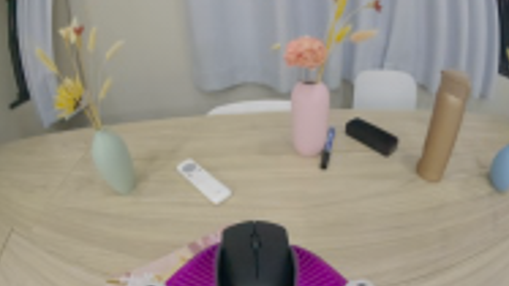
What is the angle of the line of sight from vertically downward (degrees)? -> 58
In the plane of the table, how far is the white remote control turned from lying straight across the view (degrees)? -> 47
